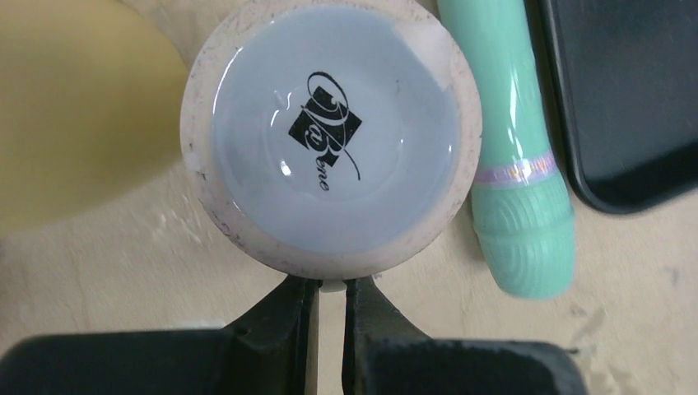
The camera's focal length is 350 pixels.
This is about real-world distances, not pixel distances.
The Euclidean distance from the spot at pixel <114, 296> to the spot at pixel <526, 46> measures 22 centimeters.
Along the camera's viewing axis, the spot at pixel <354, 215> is 8 centimeters out.
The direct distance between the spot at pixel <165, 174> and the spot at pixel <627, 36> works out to 24 centimeters.
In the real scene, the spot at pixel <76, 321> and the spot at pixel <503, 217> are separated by 21 centimeters, point to point.
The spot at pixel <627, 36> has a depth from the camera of 18 centimeters.
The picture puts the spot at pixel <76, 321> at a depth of 17 centimeters.
